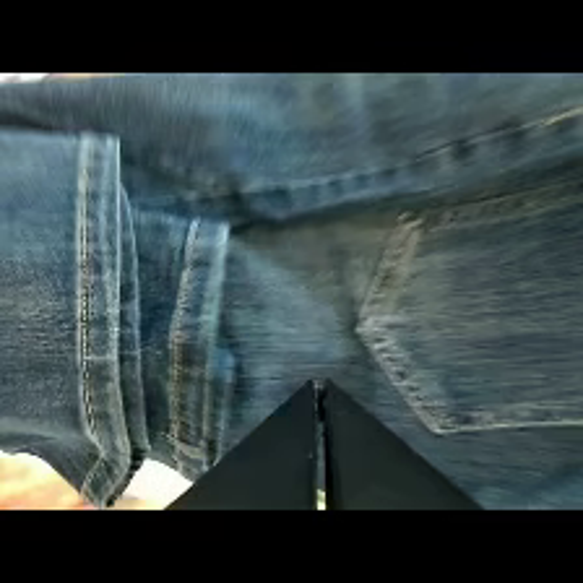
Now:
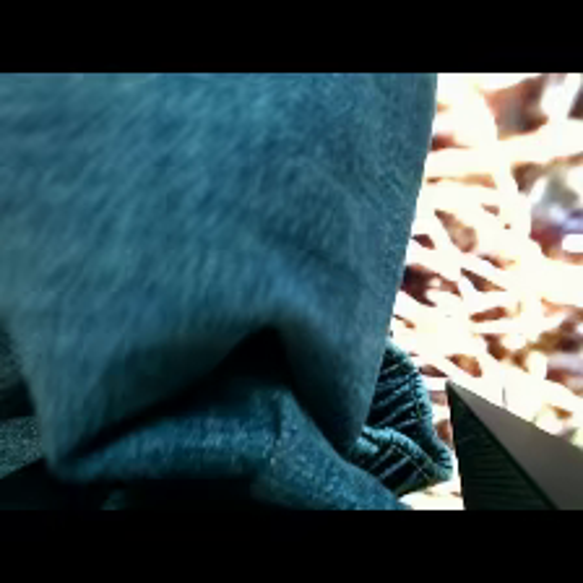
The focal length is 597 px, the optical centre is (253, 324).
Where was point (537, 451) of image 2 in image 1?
on the gripper
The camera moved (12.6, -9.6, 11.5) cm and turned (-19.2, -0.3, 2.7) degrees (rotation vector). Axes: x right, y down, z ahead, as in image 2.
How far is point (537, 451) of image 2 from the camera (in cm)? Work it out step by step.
Match in image 1: it moves with the camera, so can't triangulate
Depth by eye ≈ 12.2 cm
